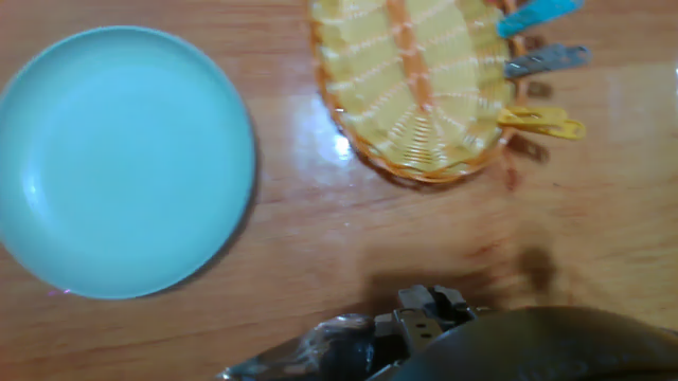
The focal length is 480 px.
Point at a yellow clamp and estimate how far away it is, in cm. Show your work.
Pixel: (545, 121)
Edge pixels: (540, 133), (545, 107)
Apparent span = sqrt((545 - 540)^2 + (133 - 107)^2) = 26 px
Physical span: about 1.7 cm
Depth = focal length * physical span / apparent span = 480 * 1.7 / 26 = 31.4 cm
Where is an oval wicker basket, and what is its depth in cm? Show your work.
Pixel: (410, 54)
Edge pixels: (321, 91), (525, 91)
Apparent span = 525 - 321 = 204 px
Physical span: about 14.4 cm
Depth = focal length * physical span / apparent span = 480 * 14.4 / 204 = 33.9 cm
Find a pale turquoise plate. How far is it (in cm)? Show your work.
Pixel: (128, 155)
Edge pixels: (127, 26), (127, 297)
Apparent span = 297 - 26 = 271 px
Physical span: about 18.7 cm
Depth = focal length * physical span / apparent span = 480 * 18.7 / 271 = 33.1 cm
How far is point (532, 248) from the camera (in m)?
0.348
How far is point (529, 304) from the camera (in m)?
0.349
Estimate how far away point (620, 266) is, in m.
0.347
